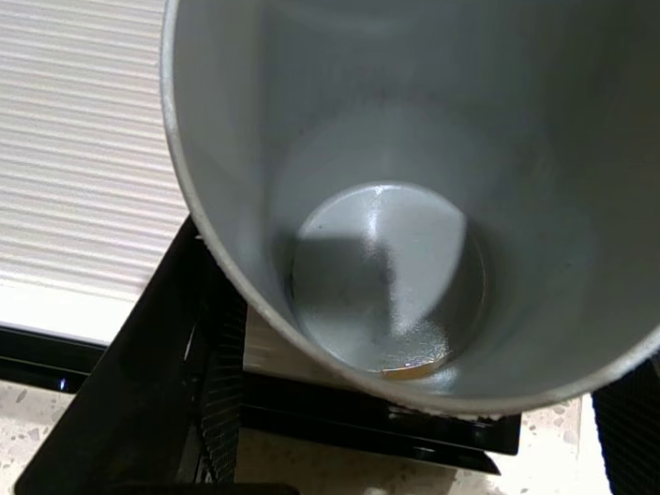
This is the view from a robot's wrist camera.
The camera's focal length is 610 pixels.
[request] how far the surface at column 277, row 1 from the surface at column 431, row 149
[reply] About 7.1 centimetres
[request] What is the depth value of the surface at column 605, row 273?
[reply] About 9.8 centimetres
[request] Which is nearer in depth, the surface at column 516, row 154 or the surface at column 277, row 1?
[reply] The surface at column 277, row 1
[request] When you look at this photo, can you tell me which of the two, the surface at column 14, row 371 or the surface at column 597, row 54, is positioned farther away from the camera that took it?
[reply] The surface at column 14, row 371
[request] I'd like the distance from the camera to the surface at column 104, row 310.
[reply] About 17.5 centimetres
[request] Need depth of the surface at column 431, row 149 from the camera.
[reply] About 16.2 centimetres
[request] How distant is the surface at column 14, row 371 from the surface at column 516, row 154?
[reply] About 15.3 centimetres
